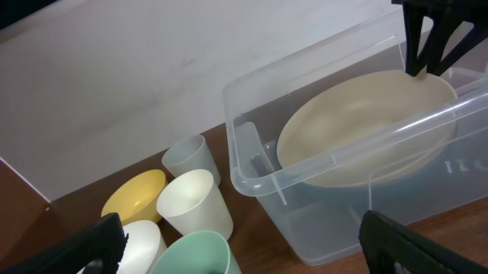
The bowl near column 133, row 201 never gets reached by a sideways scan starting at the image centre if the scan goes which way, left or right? right
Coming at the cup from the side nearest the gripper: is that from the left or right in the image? right
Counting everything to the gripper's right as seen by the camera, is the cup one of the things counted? no
